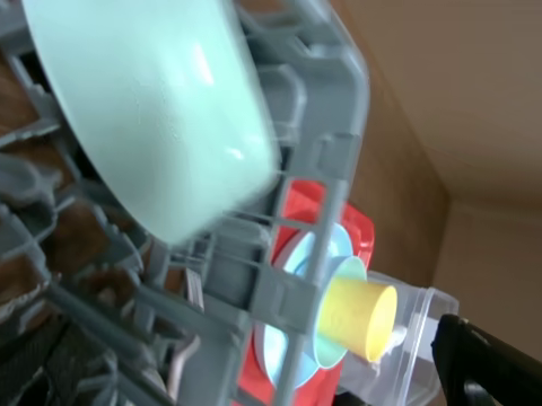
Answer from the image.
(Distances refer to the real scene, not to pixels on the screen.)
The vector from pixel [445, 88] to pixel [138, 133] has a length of 49 centimeters.
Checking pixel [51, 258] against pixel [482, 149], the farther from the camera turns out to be pixel [482, 149].
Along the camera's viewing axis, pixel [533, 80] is 43 centimeters out.
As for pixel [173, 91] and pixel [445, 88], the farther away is pixel [445, 88].
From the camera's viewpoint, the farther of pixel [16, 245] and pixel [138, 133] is pixel [16, 245].
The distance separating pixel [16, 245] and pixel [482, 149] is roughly 69 centimeters.
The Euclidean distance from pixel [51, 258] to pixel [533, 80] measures 52 centimeters.
